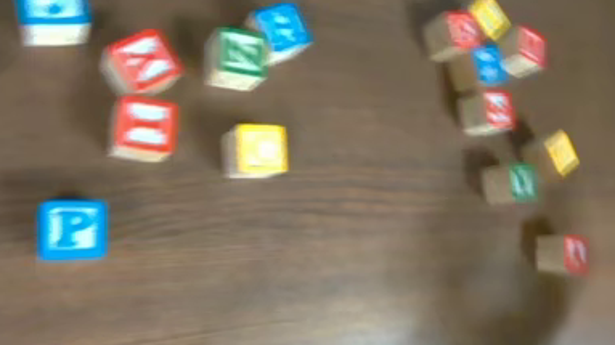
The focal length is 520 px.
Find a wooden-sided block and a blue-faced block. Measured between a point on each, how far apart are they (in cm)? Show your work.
Wooden-sided block: at (145, 117), depth ≈ 29.7 cm
Blue-faced block: at (73, 219), depth ≈ 27.4 cm
Gap in the image plane ≈ 6.4 cm
Depth gap = 29.7 - 27.4 = 2.3 cm
Total distance = √(gap in the image plane² + depth gap²) = √(6.4² + 2.3²) = 6.8 cm
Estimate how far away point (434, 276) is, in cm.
42.1
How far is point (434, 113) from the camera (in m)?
0.44
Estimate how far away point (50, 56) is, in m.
0.31
